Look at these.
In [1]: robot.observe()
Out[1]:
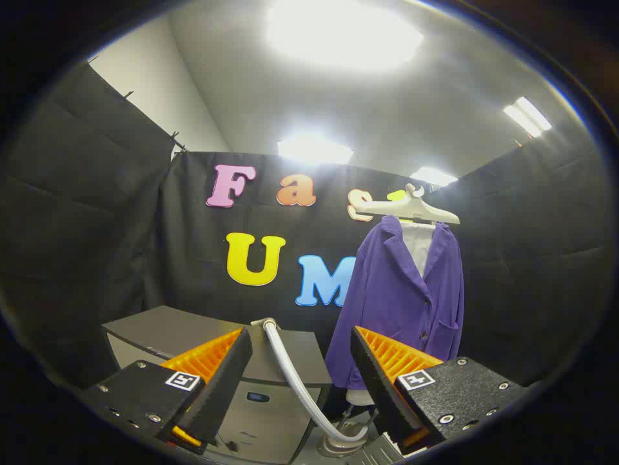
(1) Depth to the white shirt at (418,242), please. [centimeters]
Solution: Around 58.5 cm.
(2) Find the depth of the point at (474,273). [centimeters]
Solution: Around 83.2 cm.
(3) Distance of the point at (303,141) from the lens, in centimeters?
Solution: Around 286.0 cm.
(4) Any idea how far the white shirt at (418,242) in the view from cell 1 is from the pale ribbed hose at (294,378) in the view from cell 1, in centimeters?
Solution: Around 53.3 cm.
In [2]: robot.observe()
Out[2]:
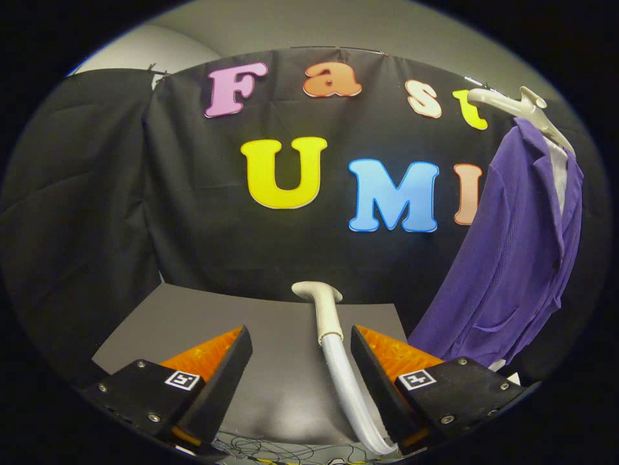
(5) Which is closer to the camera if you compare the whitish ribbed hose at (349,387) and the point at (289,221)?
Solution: The whitish ribbed hose at (349,387).
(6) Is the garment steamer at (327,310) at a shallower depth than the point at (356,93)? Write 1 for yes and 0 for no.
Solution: 1
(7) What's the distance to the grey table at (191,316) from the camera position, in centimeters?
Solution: Around 31.6 cm.
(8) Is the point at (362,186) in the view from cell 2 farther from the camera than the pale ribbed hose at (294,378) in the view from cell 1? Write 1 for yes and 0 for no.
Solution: 1
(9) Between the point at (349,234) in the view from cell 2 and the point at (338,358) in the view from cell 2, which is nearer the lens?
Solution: The point at (338,358) in the view from cell 2.
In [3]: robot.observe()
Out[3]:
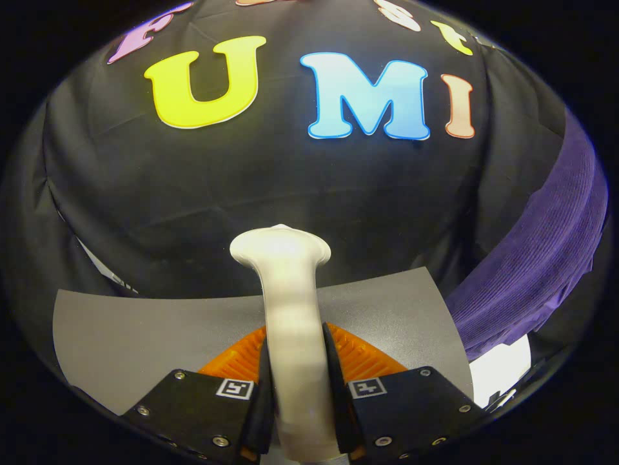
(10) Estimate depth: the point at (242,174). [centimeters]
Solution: Around 54.4 cm.
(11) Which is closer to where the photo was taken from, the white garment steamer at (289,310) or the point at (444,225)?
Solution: The white garment steamer at (289,310).
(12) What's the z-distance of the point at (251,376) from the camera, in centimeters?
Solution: Around 7.5 cm.
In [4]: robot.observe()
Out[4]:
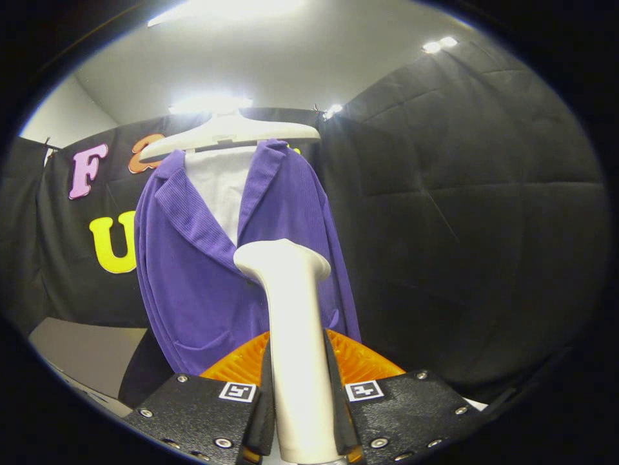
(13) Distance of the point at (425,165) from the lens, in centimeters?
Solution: Around 57.3 cm.
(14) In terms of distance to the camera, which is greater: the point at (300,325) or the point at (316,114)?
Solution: The point at (316,114).
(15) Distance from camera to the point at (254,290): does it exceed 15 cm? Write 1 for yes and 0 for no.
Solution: 1
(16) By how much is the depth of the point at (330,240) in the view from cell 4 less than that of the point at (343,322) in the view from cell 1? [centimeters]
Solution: 15.5 cm.
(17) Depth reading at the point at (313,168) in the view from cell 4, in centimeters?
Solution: Around 110.4 cm.
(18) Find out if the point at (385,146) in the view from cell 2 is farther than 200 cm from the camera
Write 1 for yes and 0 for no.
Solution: 0
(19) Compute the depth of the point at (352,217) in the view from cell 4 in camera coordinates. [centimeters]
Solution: Around 97.0 cm.
